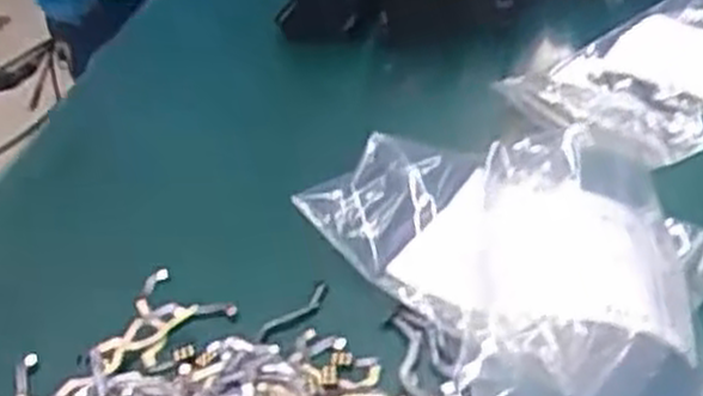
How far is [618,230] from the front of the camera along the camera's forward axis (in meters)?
0.320

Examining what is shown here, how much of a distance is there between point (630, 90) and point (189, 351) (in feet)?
0.805

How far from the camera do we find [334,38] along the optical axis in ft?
1.879

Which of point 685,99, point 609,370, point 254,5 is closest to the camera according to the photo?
point 609,370

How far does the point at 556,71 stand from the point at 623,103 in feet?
0.152

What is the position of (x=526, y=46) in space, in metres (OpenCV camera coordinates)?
(0.097, -0.084, 0.525)

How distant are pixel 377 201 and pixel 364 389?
88 mm

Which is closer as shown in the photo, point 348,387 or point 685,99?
point 348,387

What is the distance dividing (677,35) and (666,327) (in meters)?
0.234

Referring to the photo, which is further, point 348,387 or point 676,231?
point 676,231

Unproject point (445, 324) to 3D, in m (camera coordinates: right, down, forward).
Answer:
(0.033, 0.045, 0.342)

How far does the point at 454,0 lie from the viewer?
0.532 m

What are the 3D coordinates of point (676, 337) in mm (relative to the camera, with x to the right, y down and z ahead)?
(99, 42, 289)

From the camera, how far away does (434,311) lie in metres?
0.348

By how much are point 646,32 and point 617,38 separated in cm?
1.4

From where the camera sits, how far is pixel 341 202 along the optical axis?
0.381 meters

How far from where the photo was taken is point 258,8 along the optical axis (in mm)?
622

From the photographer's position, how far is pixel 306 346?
34.2cm

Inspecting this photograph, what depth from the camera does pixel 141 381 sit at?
0.327 m

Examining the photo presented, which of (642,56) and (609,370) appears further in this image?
(642,56)

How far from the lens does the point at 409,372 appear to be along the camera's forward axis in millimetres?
323

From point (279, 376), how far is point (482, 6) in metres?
0.281

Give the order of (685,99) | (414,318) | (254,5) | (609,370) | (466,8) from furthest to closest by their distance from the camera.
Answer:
(254,5) > (466,8) > (685,99) > (414,318) > (609,370)
